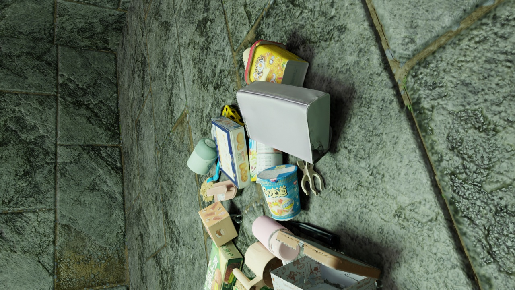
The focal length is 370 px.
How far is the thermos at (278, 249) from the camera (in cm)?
87.9
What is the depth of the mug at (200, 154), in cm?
127.5
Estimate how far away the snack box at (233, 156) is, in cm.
110.7
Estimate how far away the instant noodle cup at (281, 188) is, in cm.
86.7
